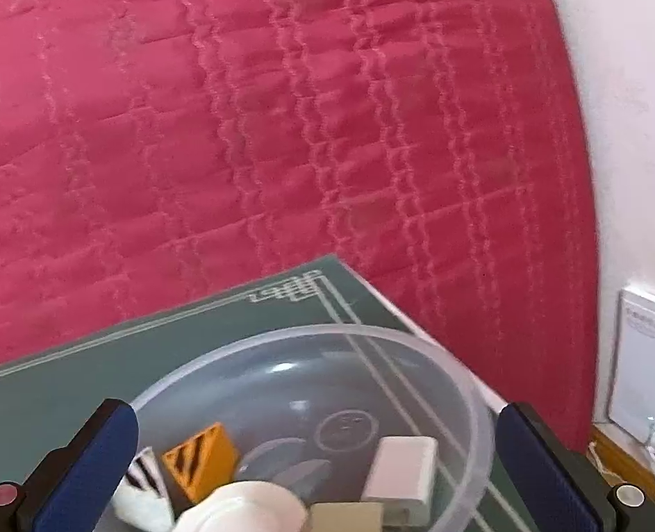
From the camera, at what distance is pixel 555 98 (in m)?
0.583

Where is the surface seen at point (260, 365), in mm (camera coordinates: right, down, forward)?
(-47, 70, 295)

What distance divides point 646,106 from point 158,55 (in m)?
0.699

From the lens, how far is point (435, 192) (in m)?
0.566

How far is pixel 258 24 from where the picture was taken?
462 mm

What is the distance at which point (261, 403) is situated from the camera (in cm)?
27.8

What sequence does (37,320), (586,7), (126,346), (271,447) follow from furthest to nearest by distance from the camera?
(586,7), (37,320), (126,346), (271,447)

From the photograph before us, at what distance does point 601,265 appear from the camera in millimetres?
698

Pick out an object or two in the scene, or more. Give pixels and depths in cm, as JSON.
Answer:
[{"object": "orange striped wedge", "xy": [201, 460], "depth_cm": 19.8}, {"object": "striped white wedge", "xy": [142, 490], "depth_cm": 17.8}, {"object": "white block", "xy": [401, 467], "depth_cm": 17.8}]

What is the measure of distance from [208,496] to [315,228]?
39.1cm

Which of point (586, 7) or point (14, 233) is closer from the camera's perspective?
point (14, 233)

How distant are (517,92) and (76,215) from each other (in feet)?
2.082

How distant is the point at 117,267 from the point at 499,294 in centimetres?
54.6

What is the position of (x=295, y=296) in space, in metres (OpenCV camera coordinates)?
(-0.034, 0.032, 0.452)

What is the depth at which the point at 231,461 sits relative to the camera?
0.741 feet

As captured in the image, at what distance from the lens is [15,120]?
16.01 inches

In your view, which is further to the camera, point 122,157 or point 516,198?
point 516,198

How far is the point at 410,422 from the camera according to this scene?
23.4 centimetres
